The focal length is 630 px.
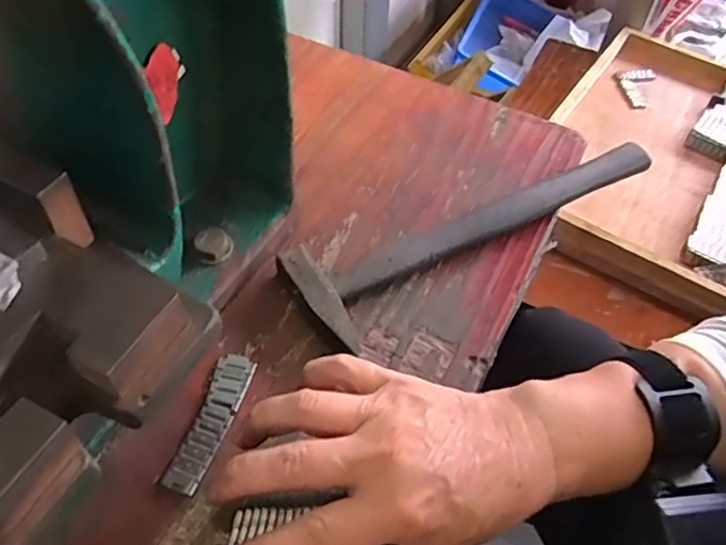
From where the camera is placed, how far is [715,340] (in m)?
0.327

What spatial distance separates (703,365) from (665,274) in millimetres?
332

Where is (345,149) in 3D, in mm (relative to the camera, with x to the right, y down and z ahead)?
(-12, -89, 457)

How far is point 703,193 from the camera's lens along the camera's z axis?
2.355 ft

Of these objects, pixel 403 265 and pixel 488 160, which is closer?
pixel 403 265

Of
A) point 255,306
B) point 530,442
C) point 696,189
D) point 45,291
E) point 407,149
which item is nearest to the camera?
point 45,291

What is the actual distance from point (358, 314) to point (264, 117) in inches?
4.93

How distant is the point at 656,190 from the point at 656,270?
0.435 ft

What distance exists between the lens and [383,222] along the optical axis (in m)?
0.415

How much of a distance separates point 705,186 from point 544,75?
304 millimetres

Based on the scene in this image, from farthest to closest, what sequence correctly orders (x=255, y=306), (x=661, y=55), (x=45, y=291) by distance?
(x=661, y=55)
(x=255, y=306)
(x=45, y=291)

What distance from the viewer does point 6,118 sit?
12.20 inches

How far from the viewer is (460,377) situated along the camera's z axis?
0.347 m

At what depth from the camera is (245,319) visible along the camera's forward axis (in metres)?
0.362

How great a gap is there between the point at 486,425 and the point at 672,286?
1.417ft

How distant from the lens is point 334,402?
0.906ft

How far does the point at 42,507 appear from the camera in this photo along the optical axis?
0.213m

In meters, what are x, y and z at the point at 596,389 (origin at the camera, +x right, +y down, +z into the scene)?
(0.112, 0.056, 0.300)

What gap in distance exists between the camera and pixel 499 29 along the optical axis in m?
1.402

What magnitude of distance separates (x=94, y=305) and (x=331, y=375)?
10.9cm

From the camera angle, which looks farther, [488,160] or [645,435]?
[488,160]

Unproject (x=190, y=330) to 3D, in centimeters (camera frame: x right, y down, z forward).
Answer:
(-7.2, 2.4, 26.1)
